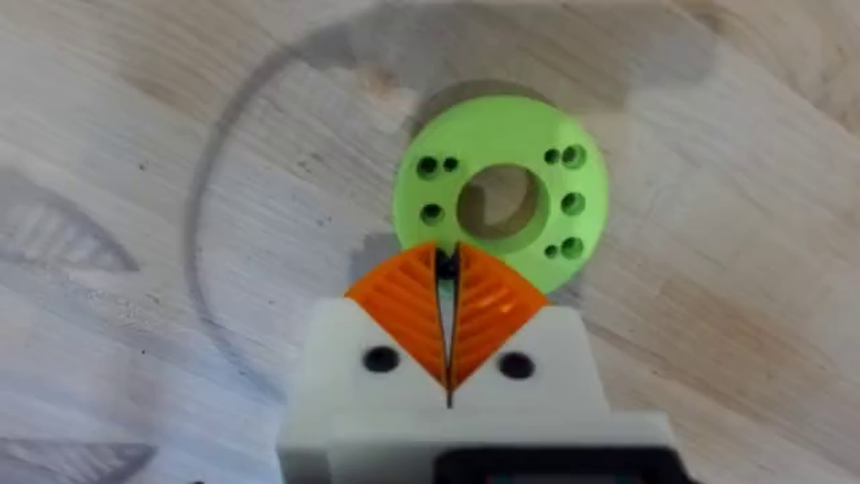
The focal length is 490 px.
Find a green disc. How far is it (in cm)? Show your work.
Location: (497, 129)
Edges: (406, 153), (605, 217)
Size in pixels = √((605 − 406)² + (217 − 153)²) = 209 px
True size ≈ 9.0 cm
Depth = focal length × true size ÷ size in pixels = 490 × 9.0 ÷ 209 = 21.1 cm
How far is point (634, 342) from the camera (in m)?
0.245
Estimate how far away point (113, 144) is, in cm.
20.1
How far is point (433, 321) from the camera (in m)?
0.159
